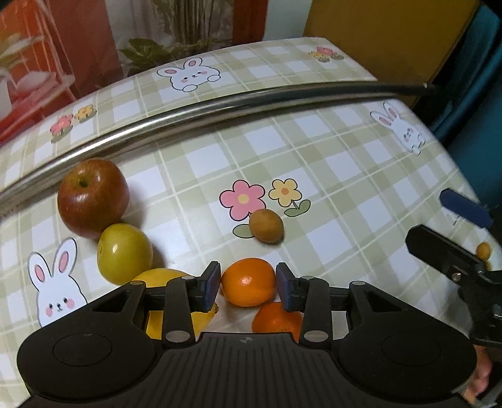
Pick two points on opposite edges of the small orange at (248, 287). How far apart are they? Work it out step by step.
True span ≈ 3.4 cm
Opposite edges: (245, 258), (250, 306)
Span in pixels = √((250 − 245)² + (306 − 258)²) = 48 px
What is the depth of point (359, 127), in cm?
26.8
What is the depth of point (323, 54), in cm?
34.9
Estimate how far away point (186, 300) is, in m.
0.08
